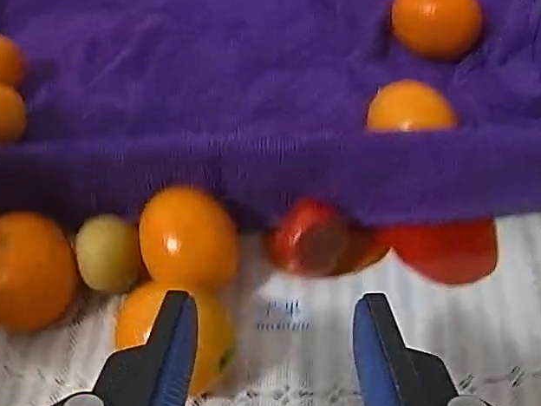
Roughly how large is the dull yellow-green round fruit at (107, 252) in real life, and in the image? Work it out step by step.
Real span ≈ 2.6 cm
Endpoints: (102, 215), (113, 292)
Apparent span = sqrt((113 - 102)^2 + (292 - 215)^2) = 78 px
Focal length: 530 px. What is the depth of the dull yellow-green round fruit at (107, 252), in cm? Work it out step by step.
Distance from the camera = focal length * real span / apparent span = 530 * 2.6 / 78 = 17.7 cm
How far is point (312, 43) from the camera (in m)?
0.256
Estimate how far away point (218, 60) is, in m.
0.255
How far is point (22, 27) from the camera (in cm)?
30.5
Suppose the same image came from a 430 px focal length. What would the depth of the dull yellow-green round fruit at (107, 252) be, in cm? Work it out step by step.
Distance from the camera = focal length * real span / apparent span = 430 * 2.6 / 78 = 14.3 cm
